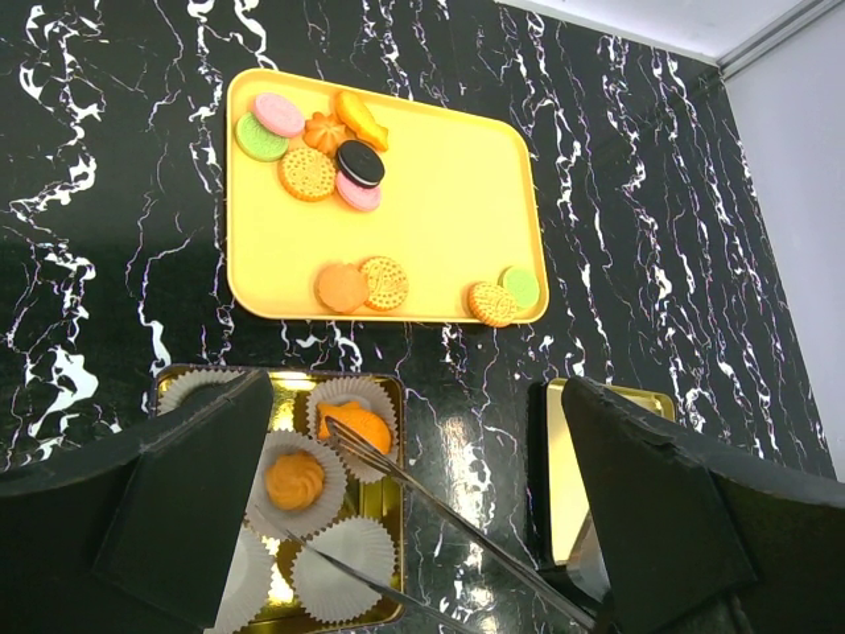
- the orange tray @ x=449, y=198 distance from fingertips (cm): 38.8
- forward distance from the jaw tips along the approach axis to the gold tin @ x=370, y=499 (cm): 6.5
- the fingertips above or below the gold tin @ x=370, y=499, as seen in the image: above
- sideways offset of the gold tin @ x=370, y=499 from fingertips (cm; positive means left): +3.9
